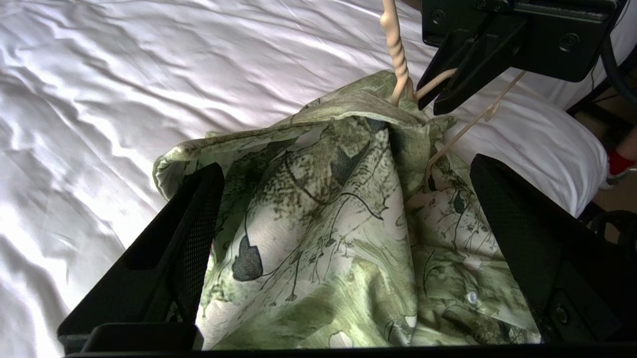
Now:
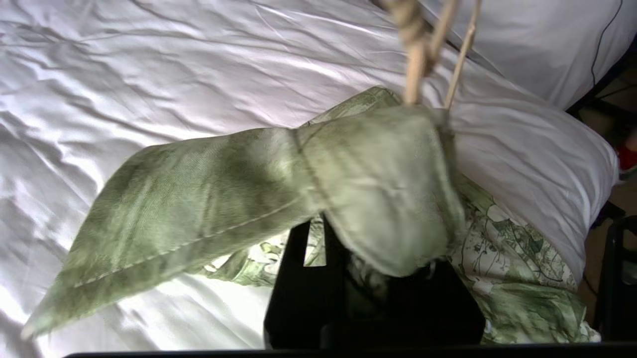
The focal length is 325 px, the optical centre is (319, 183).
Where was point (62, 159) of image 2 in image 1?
[79, 117]
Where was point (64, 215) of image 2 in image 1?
[80, 169]
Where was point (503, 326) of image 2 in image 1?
[488, 298]
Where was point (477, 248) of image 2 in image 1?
[469, 228]
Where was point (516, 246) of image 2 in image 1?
hidden
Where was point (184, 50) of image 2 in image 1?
[200, 21]
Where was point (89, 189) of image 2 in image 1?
[105, 147]
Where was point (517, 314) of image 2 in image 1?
[501, 289]
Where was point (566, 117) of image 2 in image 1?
[563, 115]
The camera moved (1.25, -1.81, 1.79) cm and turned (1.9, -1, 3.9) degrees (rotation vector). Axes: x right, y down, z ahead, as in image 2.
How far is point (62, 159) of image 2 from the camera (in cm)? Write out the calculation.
Same point in image 1: (79, 117)
Lens distortion: small
Corrected for the turn = (79, 117) rotated by (-1.9, 1, -3.9) degrees = (85, 145)
Disparity in x = 85 - 62 = 23 px
Pixels from centre = 85 - 319 = -234 px
Depth = (focal length * move right - pixels from centre * move ahead) / disparity = (325 * 1.25 - (-234) * 1.79) / 23 = (406.25 - (-418.86)) / 23 = 825.11 / 23 = 35.9 cm
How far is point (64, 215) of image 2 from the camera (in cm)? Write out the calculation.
Same point in image 1: (80, 169)
Lens distortion: small
Corrected for the turn = (80, 169) rotated by (-1.9, 1, -3.9) degrees = (89, 196)
Disparity in x = 89 - 64 = 25 px
Pixels from centre = 89 - 319 = -230 px
Depth = (focal length * move right - pixels from centre * move ahead) / disparity = (325 * 1.25 - (-230) * 1.79) / 25 = (406.25 - (-411.7)) / 25 = 817.95 / 25 = 32.7 cm
